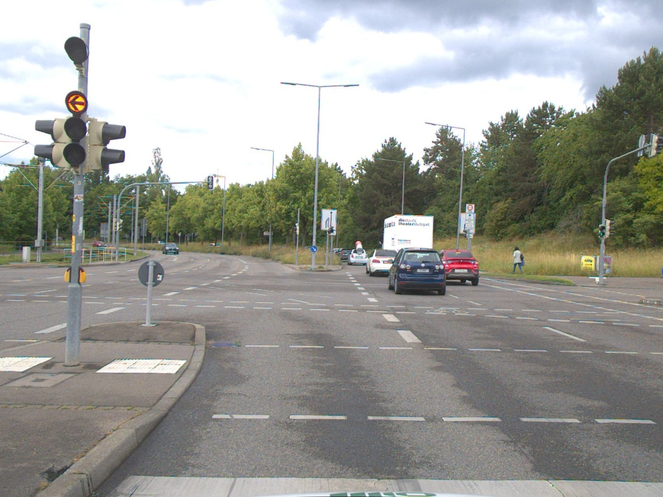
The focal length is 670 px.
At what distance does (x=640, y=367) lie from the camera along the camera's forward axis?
344 inches

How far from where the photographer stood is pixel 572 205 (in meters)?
66.7

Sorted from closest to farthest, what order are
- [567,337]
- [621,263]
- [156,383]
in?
1. [156,383]
2. [567,337]
3. [621,263]

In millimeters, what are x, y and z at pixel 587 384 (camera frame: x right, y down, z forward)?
(2908, 1480, 7540)

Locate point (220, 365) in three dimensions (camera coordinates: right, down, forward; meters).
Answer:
(-1.39, 1.40, 8.45)

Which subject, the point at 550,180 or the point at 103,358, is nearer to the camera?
the point at 103,358

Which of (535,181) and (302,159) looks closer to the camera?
(302,159)

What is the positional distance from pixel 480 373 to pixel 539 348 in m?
2.74

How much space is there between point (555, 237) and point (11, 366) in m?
61.4

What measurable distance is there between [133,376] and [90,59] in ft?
11.5

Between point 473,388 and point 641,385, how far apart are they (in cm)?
208

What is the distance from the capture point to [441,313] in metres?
15.6

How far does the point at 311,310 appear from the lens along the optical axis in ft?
51.6

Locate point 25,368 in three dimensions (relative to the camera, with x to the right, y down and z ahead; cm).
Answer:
(-355, 133, 787)

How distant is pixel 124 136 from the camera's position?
8.18 meters

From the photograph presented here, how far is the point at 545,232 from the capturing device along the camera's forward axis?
223 feet

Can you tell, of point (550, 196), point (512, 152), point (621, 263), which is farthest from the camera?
point (512, 152)

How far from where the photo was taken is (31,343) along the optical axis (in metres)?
10.0

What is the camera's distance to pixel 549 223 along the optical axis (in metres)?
68.3

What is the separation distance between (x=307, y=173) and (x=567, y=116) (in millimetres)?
27743

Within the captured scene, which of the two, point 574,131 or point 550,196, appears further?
point 550,196

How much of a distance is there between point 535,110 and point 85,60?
2686 inches

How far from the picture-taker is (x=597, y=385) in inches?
297
